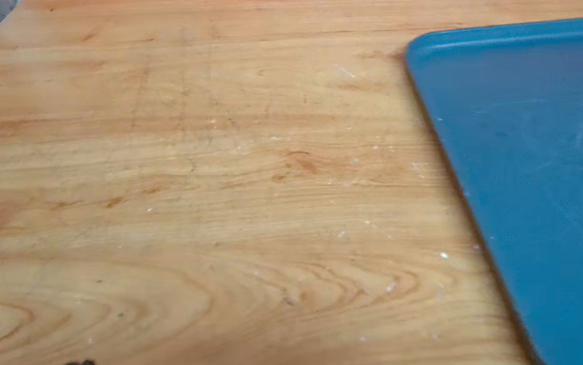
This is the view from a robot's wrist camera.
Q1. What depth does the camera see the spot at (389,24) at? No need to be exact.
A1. ~36 cm

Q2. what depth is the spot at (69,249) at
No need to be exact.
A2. ~23 cm

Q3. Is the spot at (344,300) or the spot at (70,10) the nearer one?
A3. the spot at (344,300)

